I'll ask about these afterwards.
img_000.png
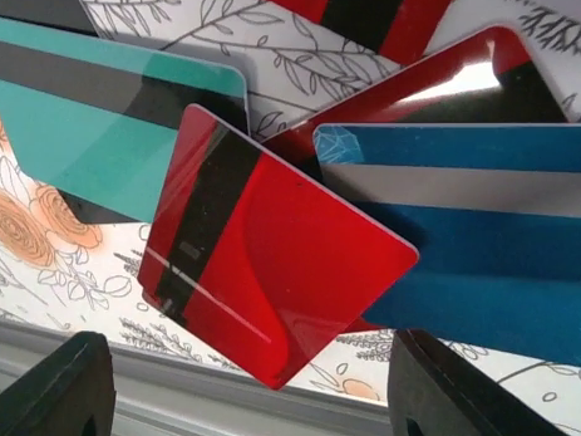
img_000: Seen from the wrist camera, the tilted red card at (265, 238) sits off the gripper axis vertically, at 0.4 cm up.
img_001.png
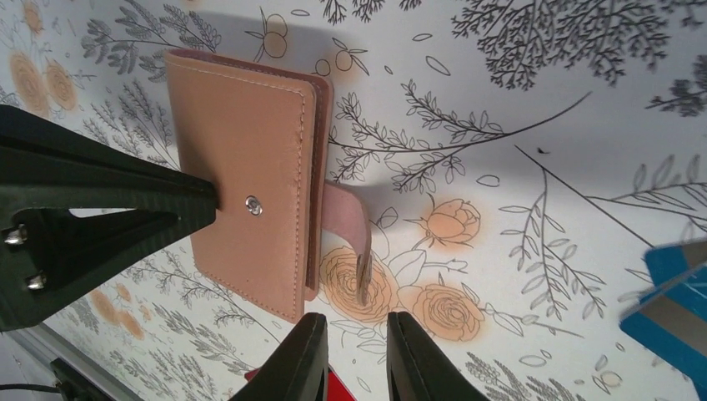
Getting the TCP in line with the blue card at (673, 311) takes 8.8 cm right and 0.1 cm up.
